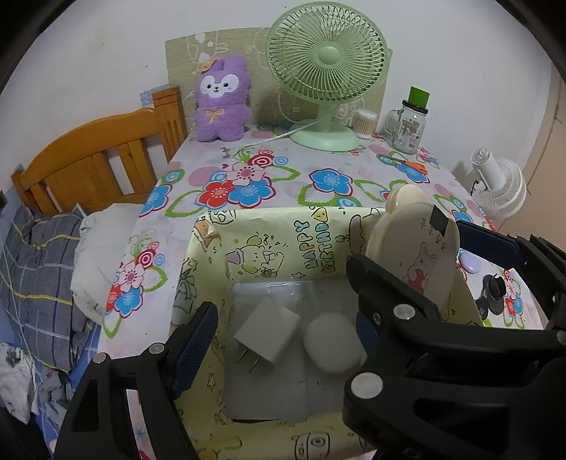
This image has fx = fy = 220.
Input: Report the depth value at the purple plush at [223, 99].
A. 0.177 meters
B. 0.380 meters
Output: B
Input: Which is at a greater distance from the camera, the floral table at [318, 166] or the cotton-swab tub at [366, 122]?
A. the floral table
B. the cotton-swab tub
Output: B
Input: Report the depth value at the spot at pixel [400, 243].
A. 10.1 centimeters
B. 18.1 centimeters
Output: A
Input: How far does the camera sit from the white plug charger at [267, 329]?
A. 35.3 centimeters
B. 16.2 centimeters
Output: B
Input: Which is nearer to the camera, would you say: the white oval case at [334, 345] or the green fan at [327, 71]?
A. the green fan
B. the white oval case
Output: B
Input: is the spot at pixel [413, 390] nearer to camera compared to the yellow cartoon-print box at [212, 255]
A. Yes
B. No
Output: A
